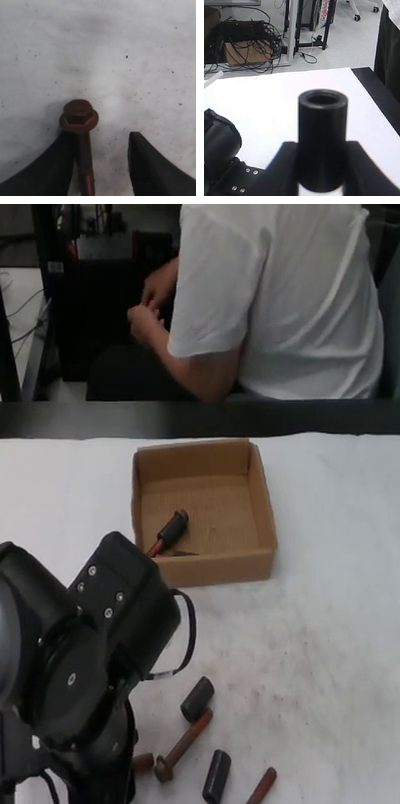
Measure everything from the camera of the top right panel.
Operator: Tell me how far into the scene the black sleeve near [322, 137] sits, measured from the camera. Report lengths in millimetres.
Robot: ~104 mm
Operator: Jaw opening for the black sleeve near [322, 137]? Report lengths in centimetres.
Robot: ~1.7 cm
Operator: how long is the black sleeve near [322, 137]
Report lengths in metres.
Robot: ~0.038 m
